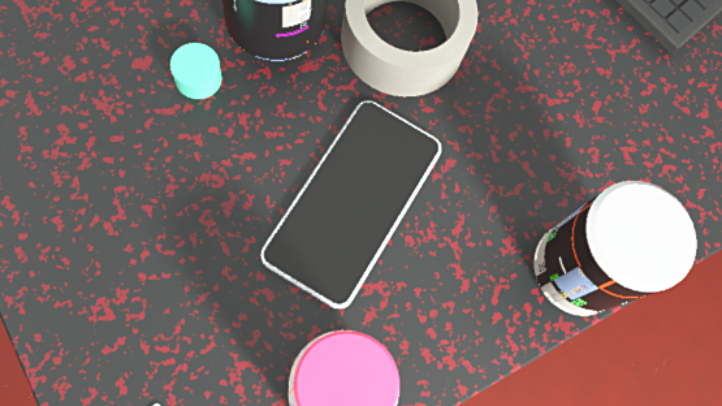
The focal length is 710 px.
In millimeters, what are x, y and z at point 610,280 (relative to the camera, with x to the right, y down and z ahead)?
(159, 49, 450)

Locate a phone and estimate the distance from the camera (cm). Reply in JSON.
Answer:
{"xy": [351, 204], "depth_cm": 54.6}

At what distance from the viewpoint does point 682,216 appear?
459mm

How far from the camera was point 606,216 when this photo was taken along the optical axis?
0.454 meters

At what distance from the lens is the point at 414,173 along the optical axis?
559mm

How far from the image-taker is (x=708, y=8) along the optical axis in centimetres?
62.8

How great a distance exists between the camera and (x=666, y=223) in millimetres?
457

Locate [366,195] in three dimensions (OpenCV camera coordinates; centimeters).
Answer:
(0.4, -0.5, 54.9)

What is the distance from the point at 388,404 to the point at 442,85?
0.285m

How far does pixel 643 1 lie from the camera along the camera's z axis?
62.3 centimetres

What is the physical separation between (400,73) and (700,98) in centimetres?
27.3

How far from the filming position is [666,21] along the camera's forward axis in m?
0.617

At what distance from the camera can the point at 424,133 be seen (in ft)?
1.870

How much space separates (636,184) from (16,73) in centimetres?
46.7

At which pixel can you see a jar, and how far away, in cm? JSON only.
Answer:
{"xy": [344, 387], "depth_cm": 41.4}
